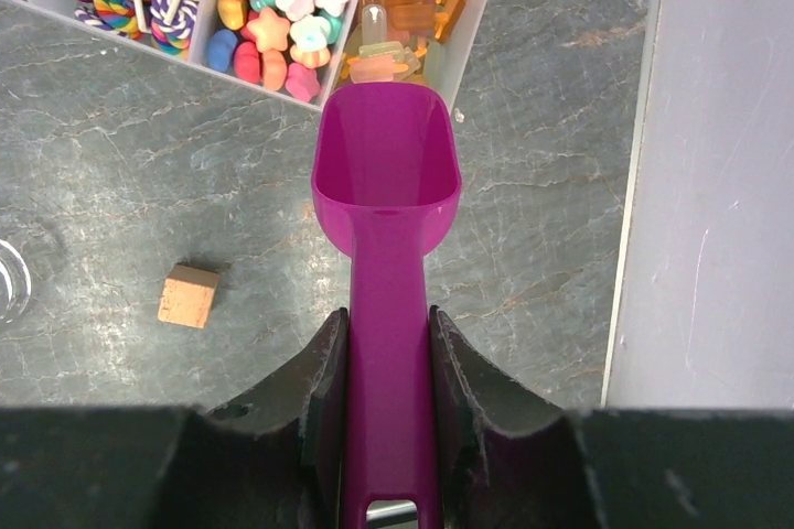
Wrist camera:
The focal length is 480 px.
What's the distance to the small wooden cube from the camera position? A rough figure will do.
Around 30 centimetres
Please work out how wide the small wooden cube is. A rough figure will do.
Around 3 centimetres
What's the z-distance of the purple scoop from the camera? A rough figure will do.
Around 16 centimetres
